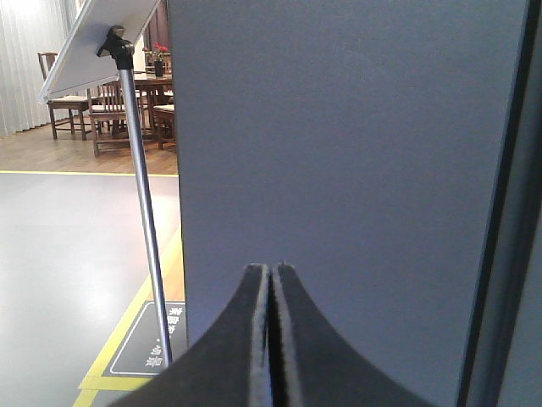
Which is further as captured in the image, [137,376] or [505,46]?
[137,376]

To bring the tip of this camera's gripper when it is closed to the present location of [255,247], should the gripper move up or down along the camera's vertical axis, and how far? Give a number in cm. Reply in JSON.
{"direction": "down", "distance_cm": 4.0}

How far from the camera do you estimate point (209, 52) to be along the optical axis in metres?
0.473

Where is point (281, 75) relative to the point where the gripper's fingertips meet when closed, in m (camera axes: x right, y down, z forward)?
(0.013, -0.164, 0.355)

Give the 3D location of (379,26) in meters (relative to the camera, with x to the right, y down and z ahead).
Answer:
(0.118, -0.180, 0.453)

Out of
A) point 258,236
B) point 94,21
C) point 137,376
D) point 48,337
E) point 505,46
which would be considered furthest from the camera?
point 48,337

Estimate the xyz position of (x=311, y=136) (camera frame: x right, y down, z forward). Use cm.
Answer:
(4.9, -6.8, 49.5)

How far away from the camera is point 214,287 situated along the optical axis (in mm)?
565

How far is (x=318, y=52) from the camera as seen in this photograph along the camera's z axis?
18.34 inches

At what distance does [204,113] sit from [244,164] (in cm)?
7.7

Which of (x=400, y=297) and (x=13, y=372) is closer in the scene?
(x=400, y=297)

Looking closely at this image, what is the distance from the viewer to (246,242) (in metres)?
0.543

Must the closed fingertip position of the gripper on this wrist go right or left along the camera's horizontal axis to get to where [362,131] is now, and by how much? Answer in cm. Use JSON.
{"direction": "right", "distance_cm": 10.7}

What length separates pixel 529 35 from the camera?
1.409ft

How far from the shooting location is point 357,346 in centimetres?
58.4

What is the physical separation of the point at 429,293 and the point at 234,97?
357 mm

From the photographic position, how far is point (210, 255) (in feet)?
1.806

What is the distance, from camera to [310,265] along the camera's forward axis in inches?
21.62

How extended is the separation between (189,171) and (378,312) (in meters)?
0.314

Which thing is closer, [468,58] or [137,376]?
[468,58]

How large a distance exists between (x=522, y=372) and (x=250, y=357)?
66.0 cm

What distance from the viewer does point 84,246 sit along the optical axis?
2.430m

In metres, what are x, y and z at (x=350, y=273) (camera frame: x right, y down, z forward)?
(0.105, 0.105, 0.550)

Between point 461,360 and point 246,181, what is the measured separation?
0.394 meters

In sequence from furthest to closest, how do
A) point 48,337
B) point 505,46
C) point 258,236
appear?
1. point 48,337
2. point 258,236
3. point 505,46

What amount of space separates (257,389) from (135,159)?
0.847 meters

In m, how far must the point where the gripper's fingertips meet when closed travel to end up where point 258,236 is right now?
0.420
